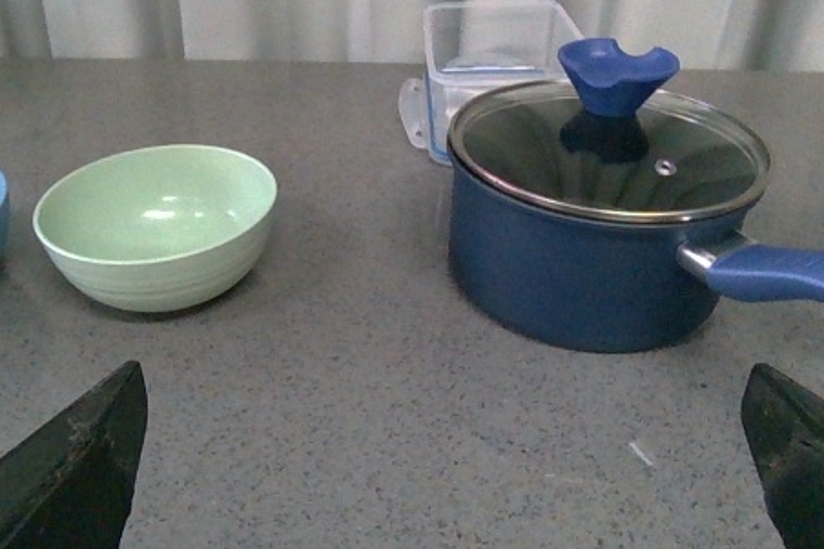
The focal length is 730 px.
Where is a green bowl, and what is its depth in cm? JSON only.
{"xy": [154, 228], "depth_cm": 46.6}
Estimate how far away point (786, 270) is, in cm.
29.5
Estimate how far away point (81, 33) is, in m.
0.78
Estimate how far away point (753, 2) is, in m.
0.74
